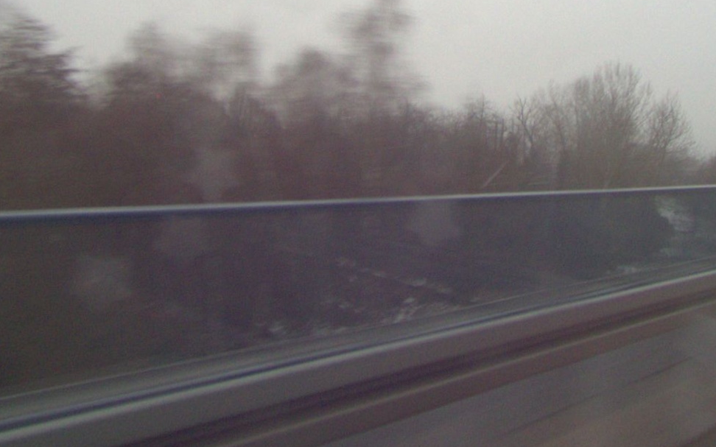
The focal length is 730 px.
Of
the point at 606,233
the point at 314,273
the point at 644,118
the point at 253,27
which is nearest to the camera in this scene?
the point at 606,233

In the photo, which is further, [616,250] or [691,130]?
[691,130]

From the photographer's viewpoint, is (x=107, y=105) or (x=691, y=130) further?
(x=691, y=130)

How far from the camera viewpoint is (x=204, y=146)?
1148 inches

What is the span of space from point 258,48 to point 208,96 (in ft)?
15.0

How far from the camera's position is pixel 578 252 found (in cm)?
598

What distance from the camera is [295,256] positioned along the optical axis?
86.3 feet

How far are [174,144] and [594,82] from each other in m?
52.2

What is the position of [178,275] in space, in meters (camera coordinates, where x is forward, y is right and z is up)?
(26.56, -6.47, -1.76)

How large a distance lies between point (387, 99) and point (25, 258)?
40.8 ft

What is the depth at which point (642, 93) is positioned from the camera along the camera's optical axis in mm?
65558

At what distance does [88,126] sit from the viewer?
98.4ft

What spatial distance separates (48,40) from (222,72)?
15239 millimetres

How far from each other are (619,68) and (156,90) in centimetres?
5358

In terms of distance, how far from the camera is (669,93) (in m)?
65.7

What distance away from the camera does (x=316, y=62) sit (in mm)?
25342

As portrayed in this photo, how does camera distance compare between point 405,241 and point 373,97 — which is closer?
point 405,241

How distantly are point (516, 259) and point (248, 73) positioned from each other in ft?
38.1

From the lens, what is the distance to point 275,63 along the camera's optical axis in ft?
103

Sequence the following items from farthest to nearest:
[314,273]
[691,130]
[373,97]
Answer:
[691,130], [314,273], [373,97]

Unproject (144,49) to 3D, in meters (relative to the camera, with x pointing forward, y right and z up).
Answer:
(33.77, -10.09, 7.88)

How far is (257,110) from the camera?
2627 cm

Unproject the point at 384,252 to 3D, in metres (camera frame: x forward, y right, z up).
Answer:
(25.21, 0.90, -0.92)
